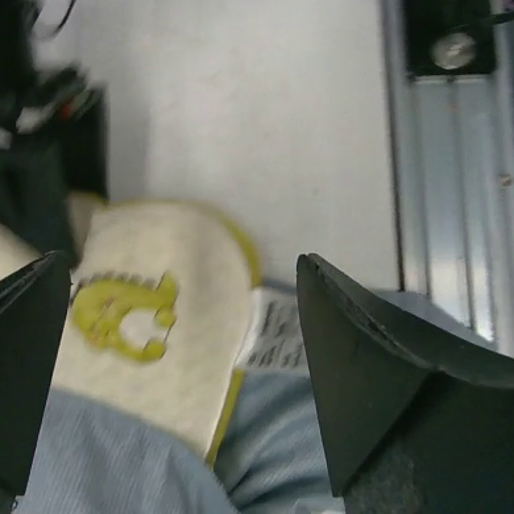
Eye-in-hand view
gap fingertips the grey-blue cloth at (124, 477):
228 mm
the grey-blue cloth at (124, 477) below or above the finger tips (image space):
below
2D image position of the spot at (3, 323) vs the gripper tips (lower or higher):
lower
